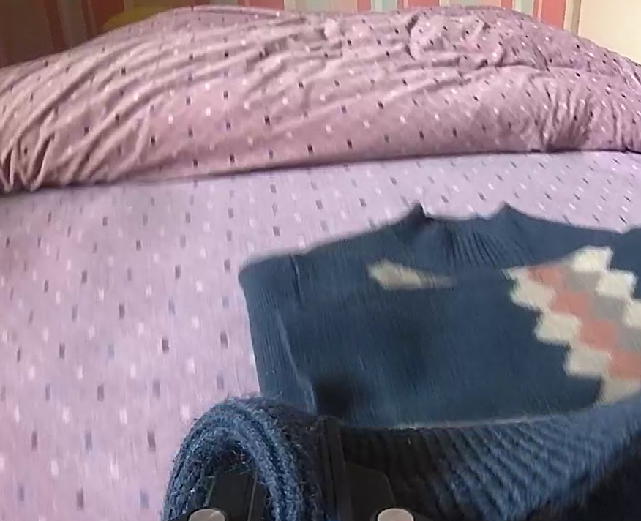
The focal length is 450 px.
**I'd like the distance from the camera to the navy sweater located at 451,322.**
approximately 34.8 cm

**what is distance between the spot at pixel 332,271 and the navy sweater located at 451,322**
approximately 10.5 cm

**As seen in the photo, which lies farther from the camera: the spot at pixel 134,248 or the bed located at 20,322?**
the spot at pixel 134,248

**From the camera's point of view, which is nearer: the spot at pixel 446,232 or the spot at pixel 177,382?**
the spot at pixel 177,382

